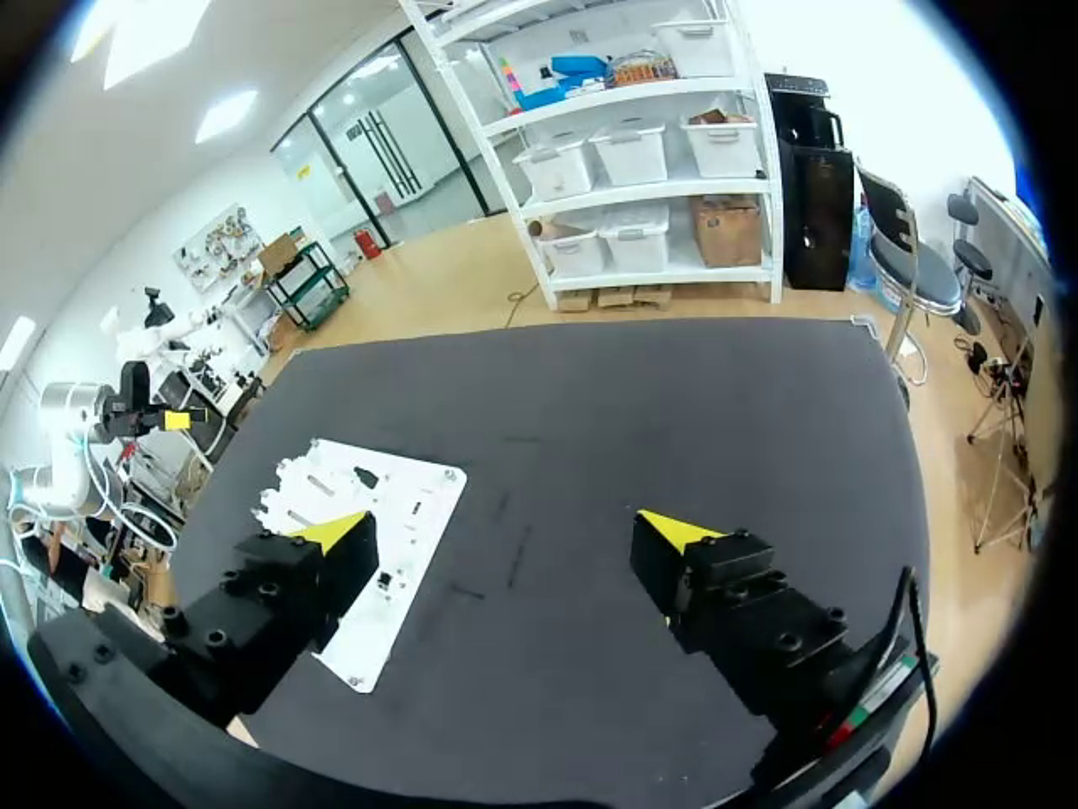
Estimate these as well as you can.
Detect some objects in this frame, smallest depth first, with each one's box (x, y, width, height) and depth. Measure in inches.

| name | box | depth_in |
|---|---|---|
| white plastic board | [256, 440, 211, 253] | 13.9 |
| white plastic bin | [680, 121, 81, 58] | 33.6 |
| blue plastic object | [514, 84, 52, 27] | 38.2 |
| white plastic bin | [590, 116, 77, 69] | 39.7 |
| brown cardboard box | [691, 196, 70, 72] | 43.2 |
| white plastic bin | [514, 131, 79, 70] | 44.9 |
| white plastic bin | [598, 202, 71, 71] | 49.6 |
| brown cardboard box | [633, 285, 39, 23] | 55.5 |
| white plastic bin | [536, 211, 70, 67] | 56.5 |
| brown cardboard box | [598, 287, 37, 21] | 60.6 |
| brown cardboard box | [558, 290, 35, 22] | 63.9 |
| brown cardboard box | [258, 234, 40, 44] | 103.0 |
| red fire extinguisher | [354, 229, 27, 31] | 130.2 |

